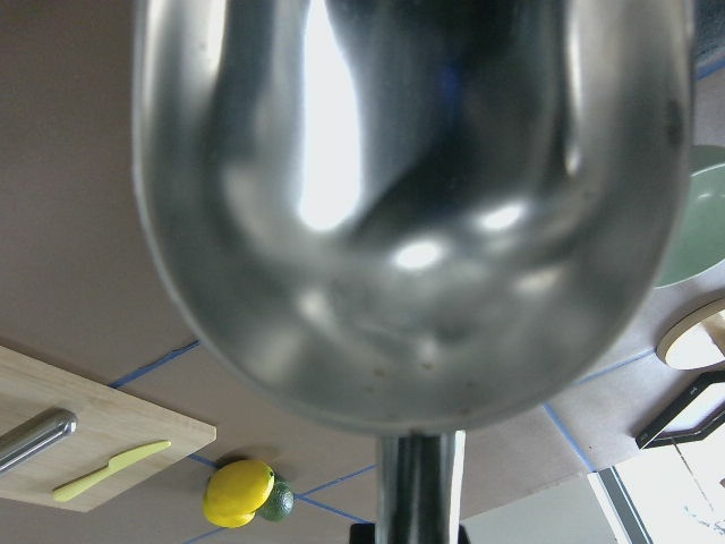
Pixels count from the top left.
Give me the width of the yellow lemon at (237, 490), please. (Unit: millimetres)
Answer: 65
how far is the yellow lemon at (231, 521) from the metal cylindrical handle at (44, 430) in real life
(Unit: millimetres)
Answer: 264
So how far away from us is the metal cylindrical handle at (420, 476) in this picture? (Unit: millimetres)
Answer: 101
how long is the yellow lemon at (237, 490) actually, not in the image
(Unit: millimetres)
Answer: 96
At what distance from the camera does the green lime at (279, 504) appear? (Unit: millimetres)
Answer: 695
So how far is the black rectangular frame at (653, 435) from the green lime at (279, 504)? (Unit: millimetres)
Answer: 609
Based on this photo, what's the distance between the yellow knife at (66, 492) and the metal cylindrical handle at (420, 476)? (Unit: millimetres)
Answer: 656
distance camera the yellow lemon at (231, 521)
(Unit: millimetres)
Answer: 650
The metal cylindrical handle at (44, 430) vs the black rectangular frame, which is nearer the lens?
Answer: metal cylindrical handle
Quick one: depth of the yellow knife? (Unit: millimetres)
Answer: 607
